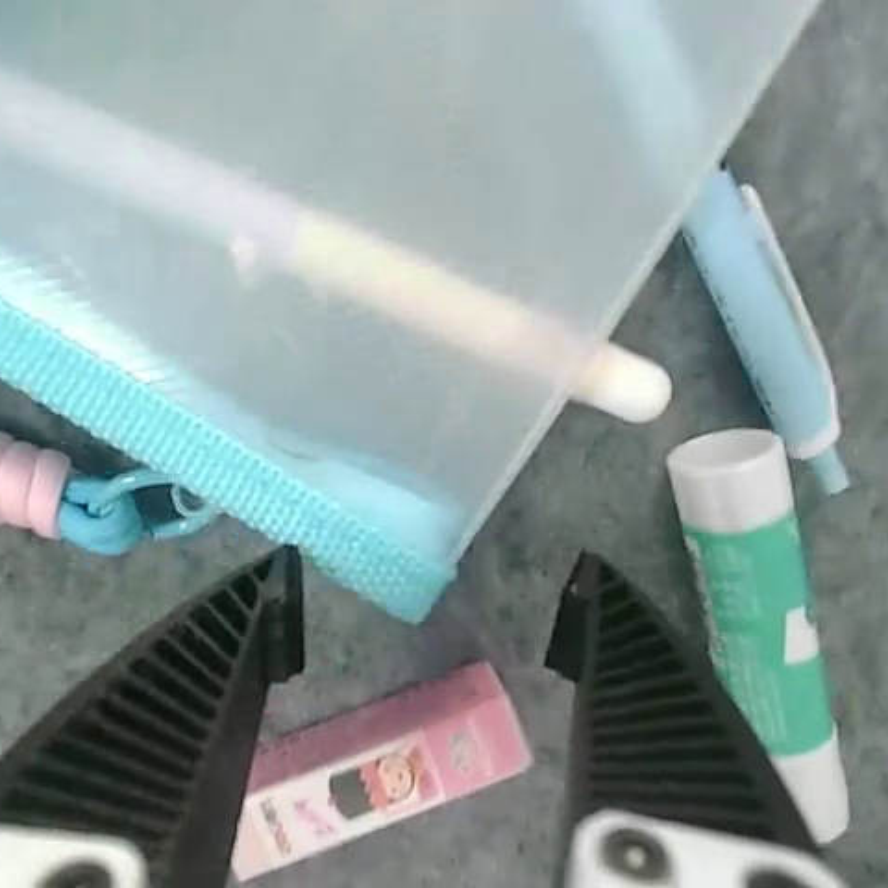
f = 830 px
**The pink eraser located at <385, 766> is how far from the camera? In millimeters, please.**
152

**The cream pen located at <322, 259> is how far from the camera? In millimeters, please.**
145

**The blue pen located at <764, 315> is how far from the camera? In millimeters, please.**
156

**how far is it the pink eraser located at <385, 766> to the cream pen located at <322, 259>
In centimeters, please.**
9

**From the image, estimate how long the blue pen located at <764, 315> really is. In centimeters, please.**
7

